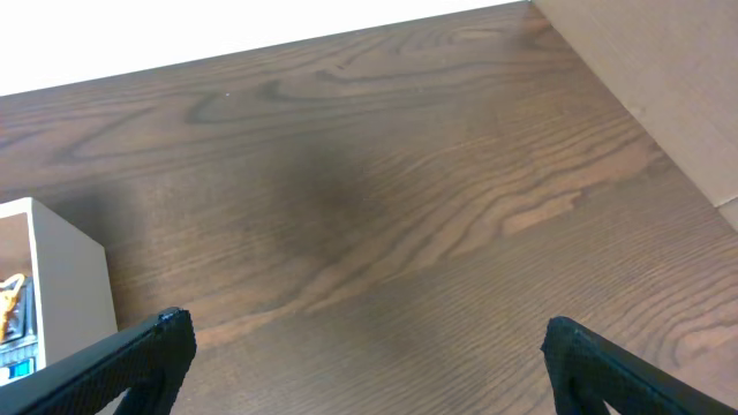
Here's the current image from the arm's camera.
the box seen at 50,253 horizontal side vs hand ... left
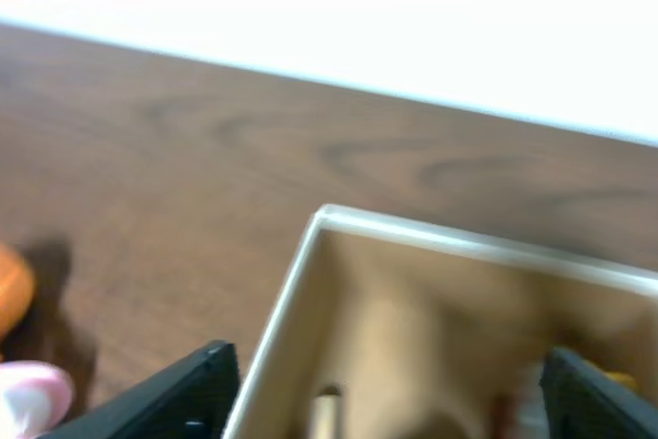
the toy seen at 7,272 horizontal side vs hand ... left
